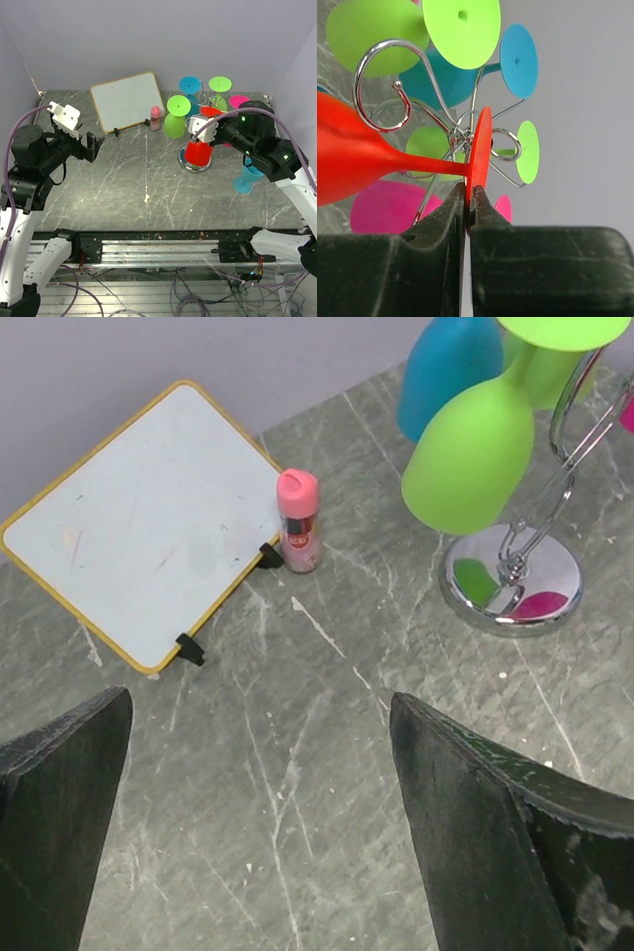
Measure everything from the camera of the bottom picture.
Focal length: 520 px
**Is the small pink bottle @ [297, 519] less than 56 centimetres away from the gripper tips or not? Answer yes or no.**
Yes

